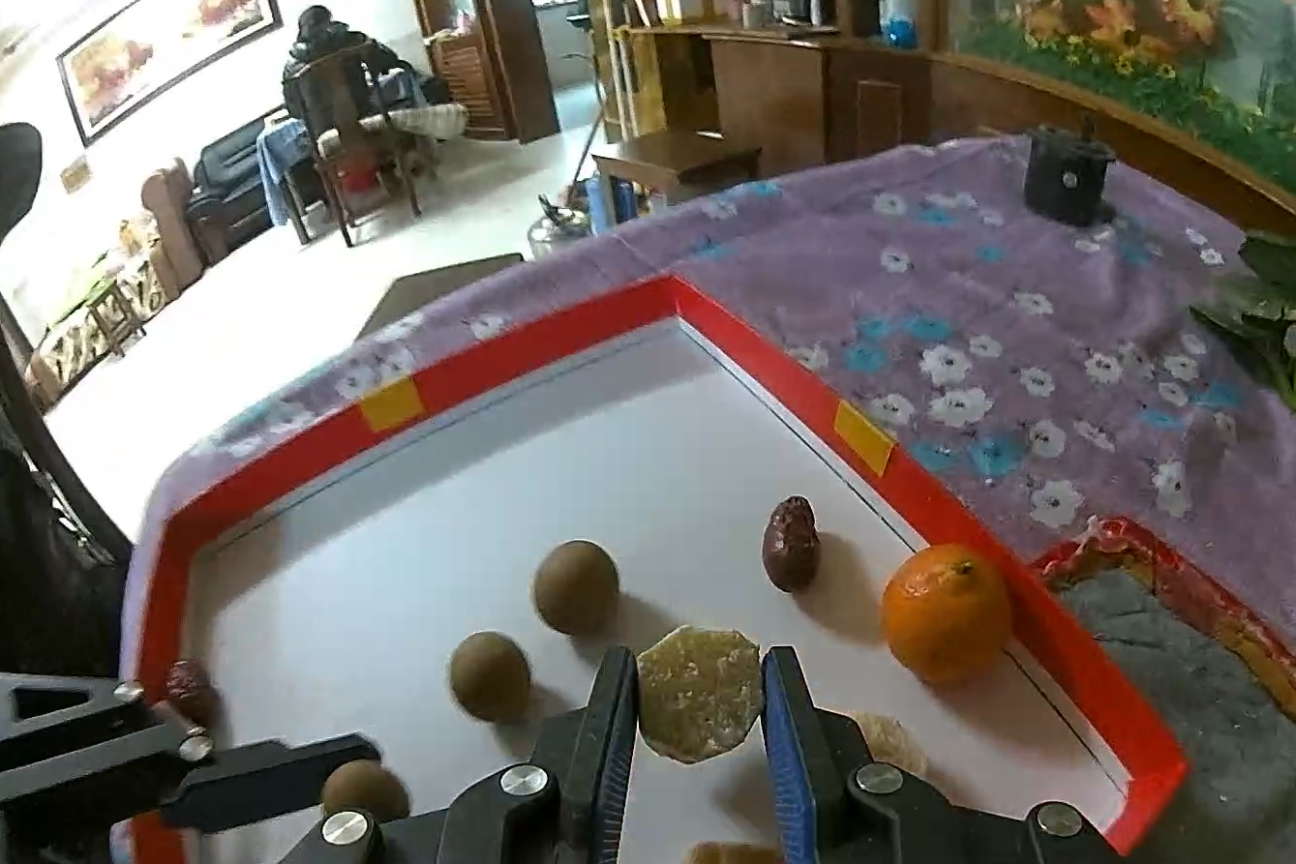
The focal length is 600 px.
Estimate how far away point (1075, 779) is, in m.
0.12
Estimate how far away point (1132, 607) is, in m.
0.14
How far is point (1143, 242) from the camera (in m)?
0.30
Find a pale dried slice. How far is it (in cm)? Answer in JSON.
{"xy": [701, 681], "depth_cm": 11.1}
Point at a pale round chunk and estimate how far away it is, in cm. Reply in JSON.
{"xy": [889, 742], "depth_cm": 12.0}
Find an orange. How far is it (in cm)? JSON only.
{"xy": [943, 603], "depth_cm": 12.7}
